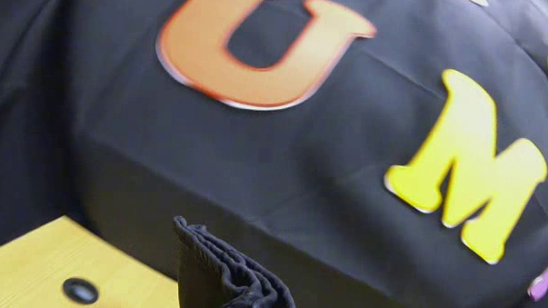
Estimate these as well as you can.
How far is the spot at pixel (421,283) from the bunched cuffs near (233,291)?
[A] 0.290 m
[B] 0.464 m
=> [B]
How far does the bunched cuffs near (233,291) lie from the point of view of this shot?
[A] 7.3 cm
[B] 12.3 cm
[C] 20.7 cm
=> [B]
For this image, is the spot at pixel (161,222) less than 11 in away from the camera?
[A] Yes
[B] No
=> [B]
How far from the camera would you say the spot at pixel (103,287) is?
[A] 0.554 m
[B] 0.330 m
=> [B]
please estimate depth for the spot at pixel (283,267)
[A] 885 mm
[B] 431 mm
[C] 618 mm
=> [B]
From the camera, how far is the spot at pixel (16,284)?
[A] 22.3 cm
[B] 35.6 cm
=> [A]
